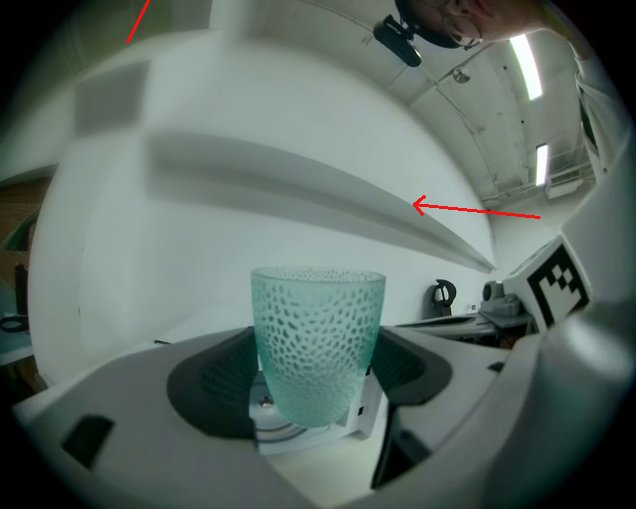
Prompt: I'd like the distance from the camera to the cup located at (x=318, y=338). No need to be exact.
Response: 5 centimetres

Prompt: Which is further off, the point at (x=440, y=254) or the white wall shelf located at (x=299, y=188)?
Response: the point at (x=440, y=254)

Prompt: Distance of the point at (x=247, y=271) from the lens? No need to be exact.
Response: 43 centimetres

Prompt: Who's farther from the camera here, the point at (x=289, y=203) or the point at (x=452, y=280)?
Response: the point at (x=452, y=280)

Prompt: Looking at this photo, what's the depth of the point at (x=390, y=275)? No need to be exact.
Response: 70 centimetres

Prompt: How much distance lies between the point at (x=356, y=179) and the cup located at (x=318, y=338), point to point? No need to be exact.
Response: 55 centimetres

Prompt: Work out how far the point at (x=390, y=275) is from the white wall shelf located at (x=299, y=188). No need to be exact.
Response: 58 centimetres

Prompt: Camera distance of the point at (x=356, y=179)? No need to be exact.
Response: 49 centimetres

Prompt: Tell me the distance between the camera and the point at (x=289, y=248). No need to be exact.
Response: 50 centimetres

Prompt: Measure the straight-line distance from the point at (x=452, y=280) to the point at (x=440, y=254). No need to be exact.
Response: 35 centimetres

